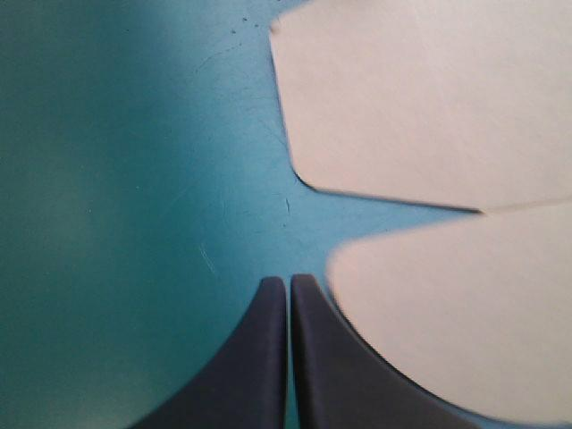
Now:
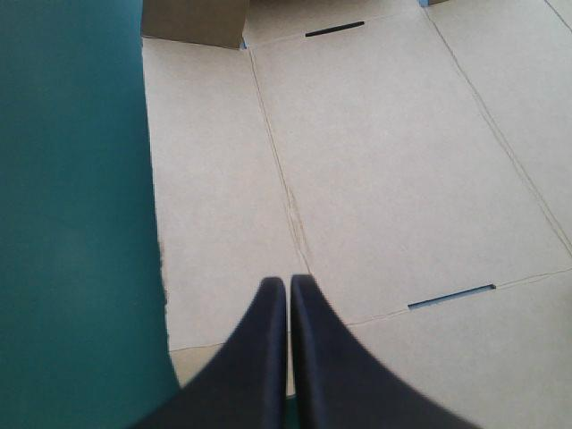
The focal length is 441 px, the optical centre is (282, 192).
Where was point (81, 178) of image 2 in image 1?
[32, 67]
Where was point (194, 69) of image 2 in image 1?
out of view
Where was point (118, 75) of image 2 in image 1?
out of view
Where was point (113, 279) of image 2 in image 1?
[66, 184]
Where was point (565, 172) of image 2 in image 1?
out of view
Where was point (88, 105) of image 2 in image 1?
out of view
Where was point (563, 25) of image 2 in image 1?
out of view
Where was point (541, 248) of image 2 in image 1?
out of view
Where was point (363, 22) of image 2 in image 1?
out of view
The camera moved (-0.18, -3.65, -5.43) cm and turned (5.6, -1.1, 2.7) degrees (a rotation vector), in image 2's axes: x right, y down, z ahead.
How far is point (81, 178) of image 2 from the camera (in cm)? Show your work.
In image 1: (32, 67)
Lens distortion: small
Corrected for the turn = (32, 67) rotated by (-5.6, 1.1, -2.7) degrees = (44, 125)
Parallax in y = 125 - 178 = -53 px
Pixels from centre = 125 - 192 = -67 px
Depth = (focal length * move down - pixels from centre * move ahead) / parallax = (441 * (-3.65) - (-67) * (-5.43)) / (-53) = (-1609.65 - 363.81) / (-53) = -1973.46 / (-53) = 37.2 cm
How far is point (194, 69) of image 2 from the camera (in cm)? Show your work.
In image 1: out of view, so can't triangulate
Depth by eye: about 43.1 cm
